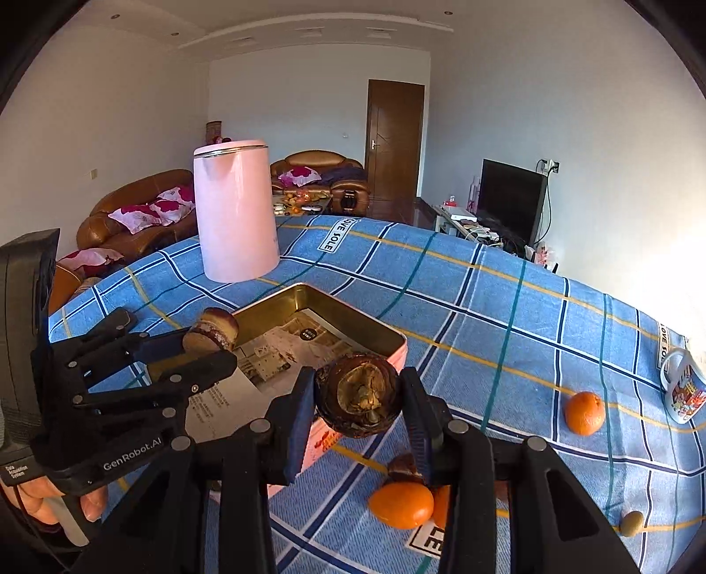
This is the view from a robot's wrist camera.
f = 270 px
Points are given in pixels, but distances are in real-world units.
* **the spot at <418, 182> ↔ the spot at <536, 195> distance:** 327 cm
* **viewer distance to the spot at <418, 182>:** 413 cm
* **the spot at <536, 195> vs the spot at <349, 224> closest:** The spot at <349, 224>
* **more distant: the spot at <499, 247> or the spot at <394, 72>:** The spot at <394, 72>
